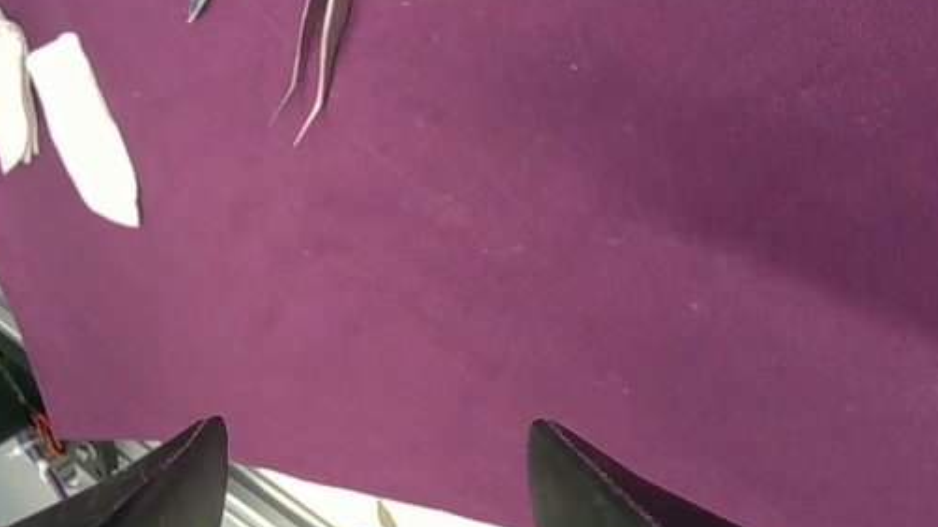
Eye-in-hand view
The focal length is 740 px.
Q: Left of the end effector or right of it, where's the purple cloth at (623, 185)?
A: right
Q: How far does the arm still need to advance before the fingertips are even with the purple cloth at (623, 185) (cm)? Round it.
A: 7cm
